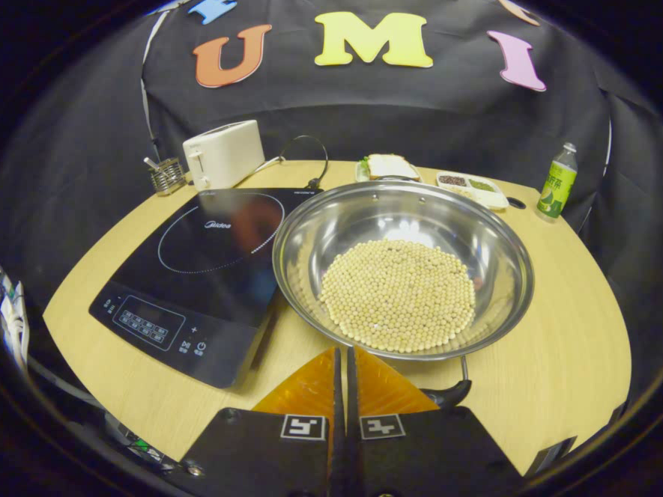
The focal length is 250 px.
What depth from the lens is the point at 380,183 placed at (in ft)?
1.148

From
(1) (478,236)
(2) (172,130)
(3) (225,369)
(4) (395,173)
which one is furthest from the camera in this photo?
(2) (172,130)

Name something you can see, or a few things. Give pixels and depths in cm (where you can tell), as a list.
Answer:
- induction cooktop [200,269]: 25.5 cm
- wooden table [571,341]
- dark curved pot handle [447,392]

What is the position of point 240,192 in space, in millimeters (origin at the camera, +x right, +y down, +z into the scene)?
(-171, -119, 419)

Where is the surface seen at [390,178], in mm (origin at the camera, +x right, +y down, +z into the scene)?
(126, -172, 490)

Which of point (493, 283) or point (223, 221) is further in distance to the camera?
point (223, 221)

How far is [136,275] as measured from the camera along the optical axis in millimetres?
243

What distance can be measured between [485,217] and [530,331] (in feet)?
0.606

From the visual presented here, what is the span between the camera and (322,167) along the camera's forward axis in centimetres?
65.0

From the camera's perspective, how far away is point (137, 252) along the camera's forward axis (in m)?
0.281

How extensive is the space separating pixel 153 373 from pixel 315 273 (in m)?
0.252

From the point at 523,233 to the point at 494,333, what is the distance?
1.079 feet

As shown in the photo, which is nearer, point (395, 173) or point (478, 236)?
point (478, 236)

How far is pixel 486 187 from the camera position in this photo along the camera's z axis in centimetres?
49.4

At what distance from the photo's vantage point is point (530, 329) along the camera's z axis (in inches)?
8.02

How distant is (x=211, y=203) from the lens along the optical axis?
392mm

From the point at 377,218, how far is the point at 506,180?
0.691m

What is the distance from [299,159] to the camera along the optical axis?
0.810m
